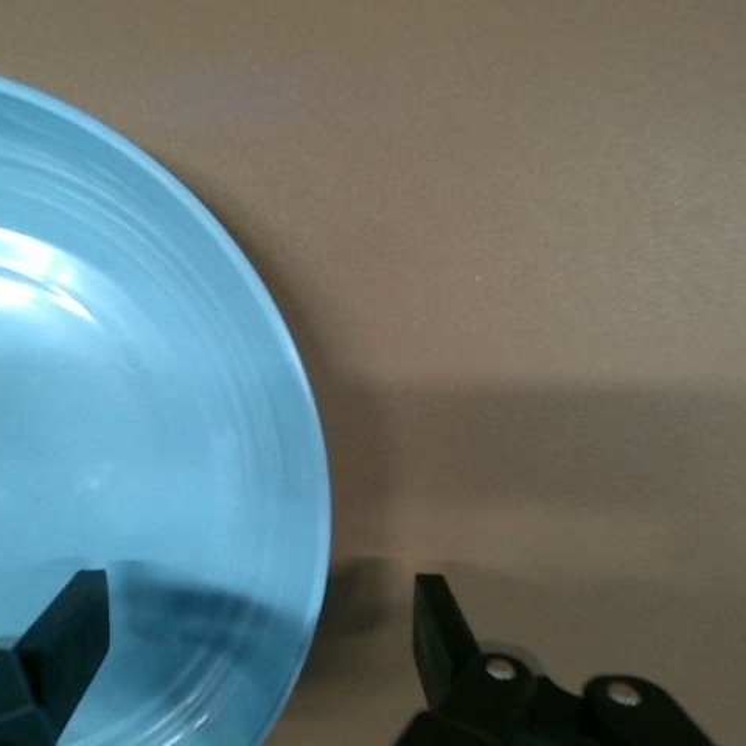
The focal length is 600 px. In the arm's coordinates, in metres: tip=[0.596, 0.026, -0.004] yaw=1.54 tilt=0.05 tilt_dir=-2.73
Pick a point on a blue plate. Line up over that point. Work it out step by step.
Blue plate: at (38, 404)
Where the gripper would land: (265, 594)
Gap right in the image ≈ -0.057 m
Gap up in the image ≈ 0.053 m
Image right, in the arm's axes = (cos(yaw), sin(yaw)) = (cos(1.54), sin(1.54)) = (0.031, 1.000)
Image up, in the arm's axes = (-sin(yaw), cos(yaw)) = (-1.000, 0.031)
Move = gap right × image right + gap up × image up = -0.057 × (0.031, 1.000) + 0.053 × (-1.000, 0.031) = (-0.055, -0.055) m
Target = tip + move = (0.596, 0.026) + (-0.055, -0.055) = (0.541, -0.029) m
Distance to move = √((-0.055)² + (-0.055)²) = 0.078 m
Already lined up (within 0.02 m)? 0.078 ≥ 0.02, so no
